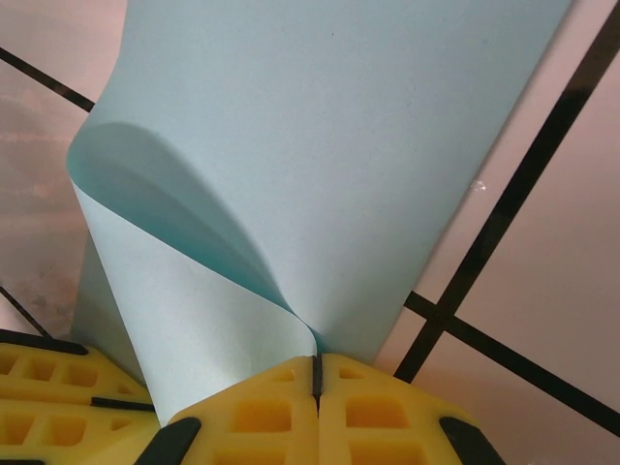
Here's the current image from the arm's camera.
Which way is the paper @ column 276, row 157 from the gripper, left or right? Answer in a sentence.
To reach the paper @ column 276, row 157, the hand has to go left.

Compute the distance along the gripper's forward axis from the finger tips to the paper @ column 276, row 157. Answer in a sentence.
The approach-axis offset between the TCP and the paper @ column 276, row 157 is 0.022 m.

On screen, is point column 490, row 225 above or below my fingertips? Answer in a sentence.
In the 2D image, point column 490, row 225 is above the fingertips.

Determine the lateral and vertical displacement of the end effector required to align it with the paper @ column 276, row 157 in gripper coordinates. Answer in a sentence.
The alignment correction needed for the paper @ column 276, row 157 in the tool frame is 0.010 m left and 0.048 m up.

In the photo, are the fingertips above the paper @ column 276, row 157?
No.

